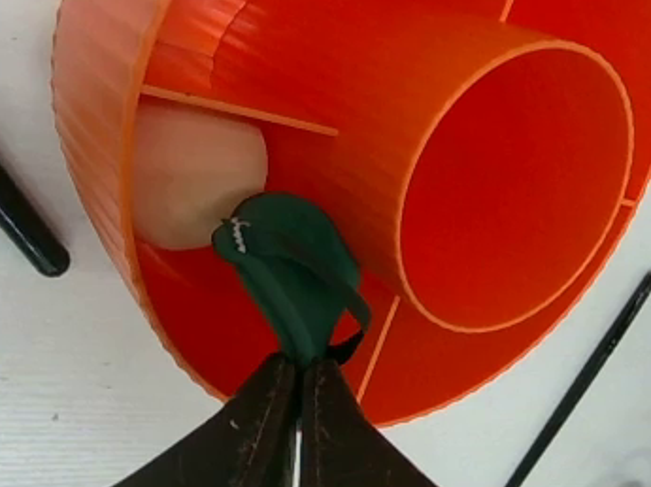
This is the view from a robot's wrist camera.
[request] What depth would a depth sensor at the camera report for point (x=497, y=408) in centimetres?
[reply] The distance from the camera to point (x=497, y=408) is 37.8 centimeters.
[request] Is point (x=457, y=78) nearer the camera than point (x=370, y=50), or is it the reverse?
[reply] In this photo, of point (x=457, y=78) and point (x=370, y=50), the one closer to the camera is point (x=457, y=78).
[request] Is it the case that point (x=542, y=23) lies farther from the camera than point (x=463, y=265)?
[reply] Yep
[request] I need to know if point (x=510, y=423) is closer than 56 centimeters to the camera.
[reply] Yep
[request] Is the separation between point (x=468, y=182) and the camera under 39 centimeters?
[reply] Yep
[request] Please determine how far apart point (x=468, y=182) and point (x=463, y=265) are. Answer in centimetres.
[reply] From point (x=468, y=182) to point (x=463, y=265) it is 2.5 centimeters.
